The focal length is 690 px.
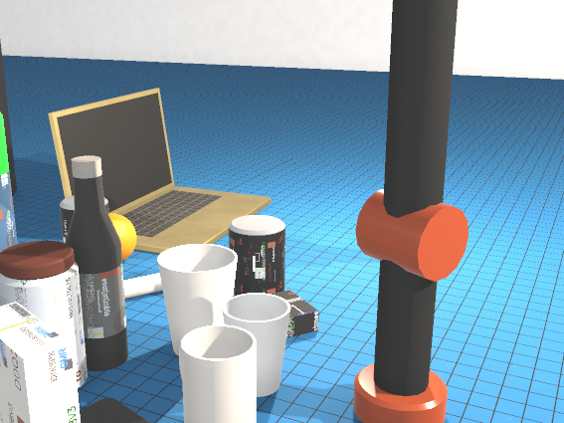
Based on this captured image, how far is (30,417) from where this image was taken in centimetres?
47.4

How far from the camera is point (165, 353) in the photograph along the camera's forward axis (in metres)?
0.788

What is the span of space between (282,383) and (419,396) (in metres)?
0.151

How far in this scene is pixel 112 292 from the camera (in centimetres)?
73.1

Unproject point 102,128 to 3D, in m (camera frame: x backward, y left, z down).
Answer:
(-1.216, 0.318, -0.147)

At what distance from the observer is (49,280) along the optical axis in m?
0.653

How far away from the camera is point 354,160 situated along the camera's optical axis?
1.722 metres

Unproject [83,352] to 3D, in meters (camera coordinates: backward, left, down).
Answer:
(-0.707, 0.206, 0.147)

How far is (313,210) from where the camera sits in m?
1.324

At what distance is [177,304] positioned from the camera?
2.463 feet

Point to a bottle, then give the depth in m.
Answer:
(97, 269), 0.714 m

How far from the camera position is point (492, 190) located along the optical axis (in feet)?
4.818

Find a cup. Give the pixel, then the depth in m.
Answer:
(263, 331), 0.676 m
